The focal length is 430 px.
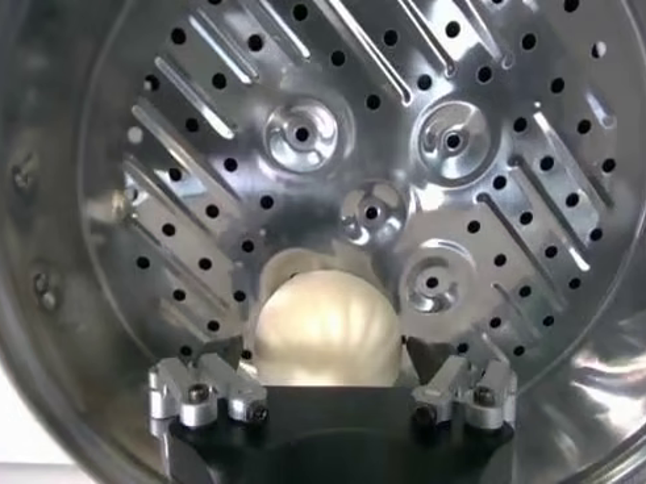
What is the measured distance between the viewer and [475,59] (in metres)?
0.198

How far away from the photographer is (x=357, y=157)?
20.8 centimetres

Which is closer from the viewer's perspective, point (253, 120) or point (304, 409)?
point (304, 409)

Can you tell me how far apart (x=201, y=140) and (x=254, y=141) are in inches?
0.97

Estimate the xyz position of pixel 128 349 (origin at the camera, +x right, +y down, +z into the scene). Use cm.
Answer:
(-10.1, 5.5, 21.8)

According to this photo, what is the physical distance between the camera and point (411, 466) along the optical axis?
124 millimetres

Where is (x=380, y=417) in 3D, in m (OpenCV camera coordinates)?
(0.020, 0.060, 0.148)

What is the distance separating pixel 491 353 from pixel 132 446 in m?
0.189

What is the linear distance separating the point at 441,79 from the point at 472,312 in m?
0.121

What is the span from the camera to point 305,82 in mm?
196

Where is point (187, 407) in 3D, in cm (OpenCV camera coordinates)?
(-4.4, 5.3, 13.6)

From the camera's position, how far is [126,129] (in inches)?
7.71

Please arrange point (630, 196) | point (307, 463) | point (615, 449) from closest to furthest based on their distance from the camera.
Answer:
point (307, 463) → point (615, 449) → point (630, 196)

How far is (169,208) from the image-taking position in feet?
0.688

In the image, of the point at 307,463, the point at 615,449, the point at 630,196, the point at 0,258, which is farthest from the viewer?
the point at 630,196

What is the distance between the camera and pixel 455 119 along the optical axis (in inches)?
8.07

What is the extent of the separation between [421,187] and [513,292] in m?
0.079

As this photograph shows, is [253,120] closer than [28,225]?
No

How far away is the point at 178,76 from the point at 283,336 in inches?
5.35

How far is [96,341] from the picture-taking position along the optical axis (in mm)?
199

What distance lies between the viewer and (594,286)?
23.5 cm

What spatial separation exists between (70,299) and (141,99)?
96mm

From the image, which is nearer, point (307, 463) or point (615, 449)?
point (307, 463)
